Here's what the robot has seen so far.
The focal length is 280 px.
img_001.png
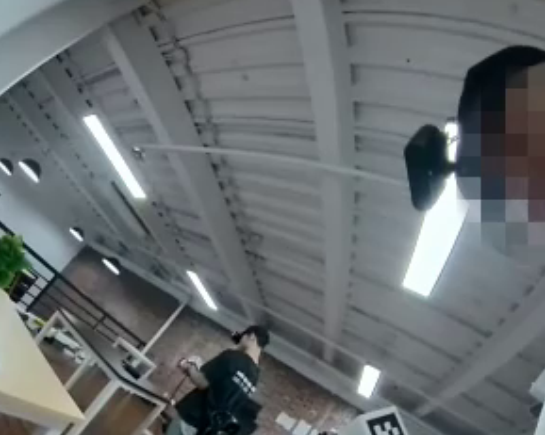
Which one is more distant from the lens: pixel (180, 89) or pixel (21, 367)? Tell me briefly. Probably pixel (180, 89).
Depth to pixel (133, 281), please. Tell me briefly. Close to 15.4 ft.
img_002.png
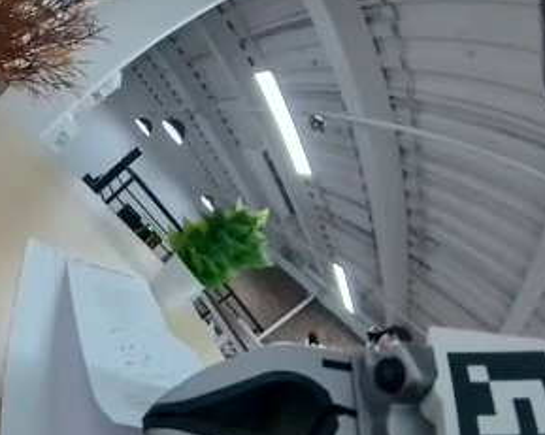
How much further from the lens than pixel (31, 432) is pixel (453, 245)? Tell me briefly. I'd say 9.0 ft.
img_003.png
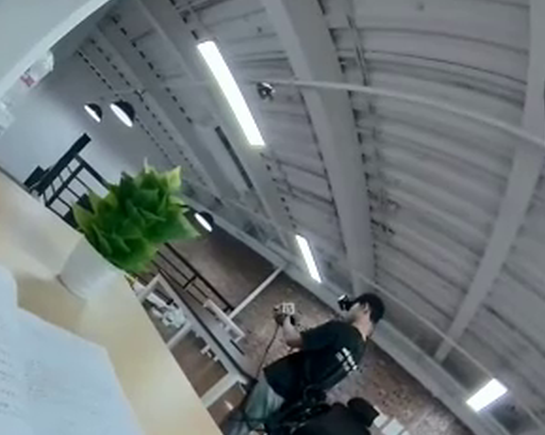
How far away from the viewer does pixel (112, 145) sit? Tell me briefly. Pixel (112, 145) sits about 15.6 ft away.
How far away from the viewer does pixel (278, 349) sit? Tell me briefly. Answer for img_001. Approximately 15.4 ft.
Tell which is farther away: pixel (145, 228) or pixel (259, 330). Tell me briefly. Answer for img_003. I'd go with pixel (259, 330).
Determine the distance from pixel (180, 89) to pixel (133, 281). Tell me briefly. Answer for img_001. About 11.6 ft, straight-line.
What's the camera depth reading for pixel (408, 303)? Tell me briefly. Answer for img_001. It's roughly 9.7 ft from the lens.
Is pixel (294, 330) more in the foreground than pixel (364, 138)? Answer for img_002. no
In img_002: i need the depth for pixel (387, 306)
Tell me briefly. Depth: 12.6 ft.
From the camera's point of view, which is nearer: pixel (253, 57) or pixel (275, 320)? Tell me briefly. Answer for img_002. Pixel (253, 57) sits closer.
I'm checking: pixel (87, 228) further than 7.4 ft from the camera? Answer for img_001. yes
